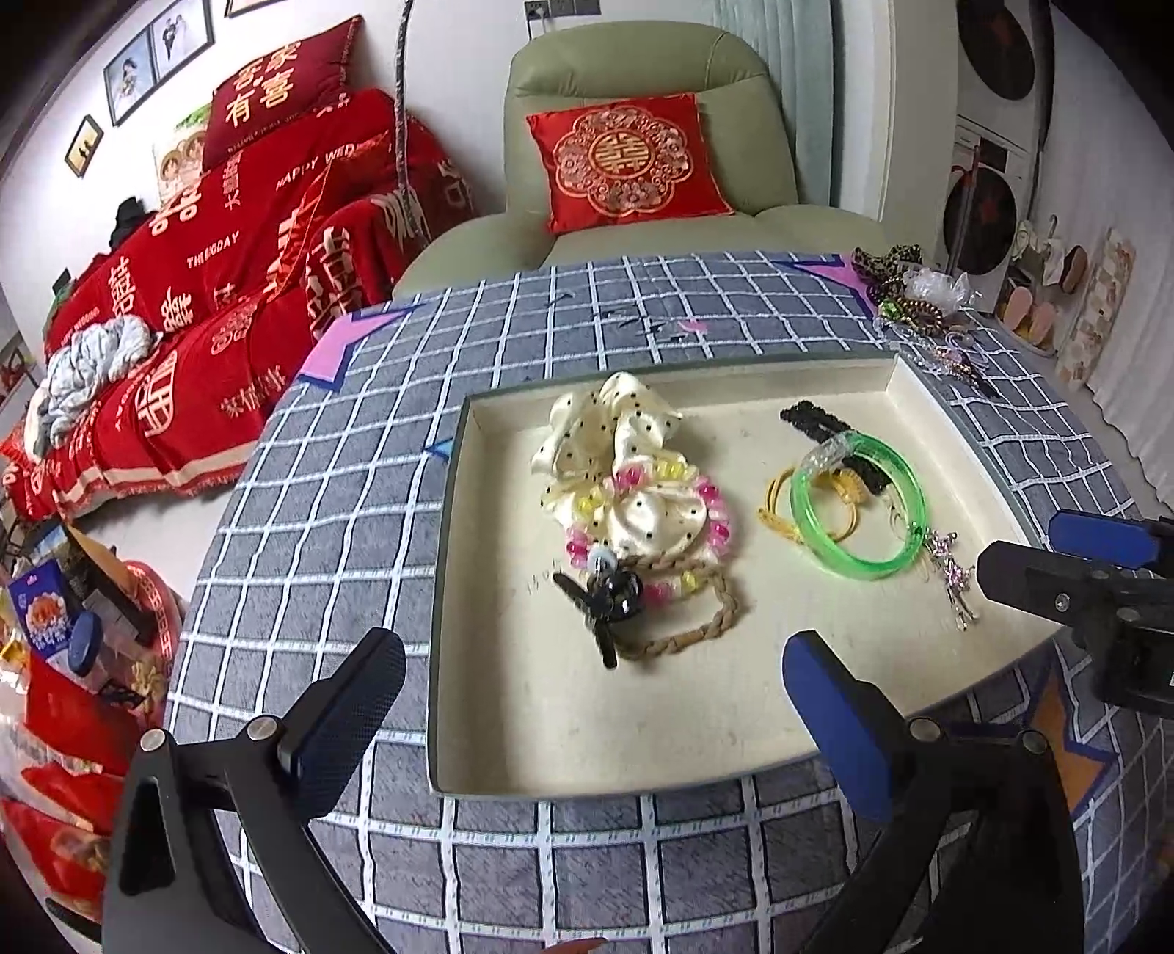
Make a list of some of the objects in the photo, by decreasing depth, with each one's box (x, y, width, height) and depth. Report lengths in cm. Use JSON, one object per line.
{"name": "red embroidered pillow", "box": [528, 93, 205, 141], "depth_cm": 78.9}
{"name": "red embroidered pillow", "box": [269, 131, 126, 168], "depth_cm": 73.6}
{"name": "black braided hair tie", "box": [780, 400, 111, 96], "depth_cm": 24.8}
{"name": "yellow hair tie", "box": [757, 467, 110, 78], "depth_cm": 20.6}
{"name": "brown braided hair tie", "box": [615, 556, 124, 106], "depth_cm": 19.1}
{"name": "white shallow box", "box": [427, 354, 628, 444], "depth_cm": 17.2}

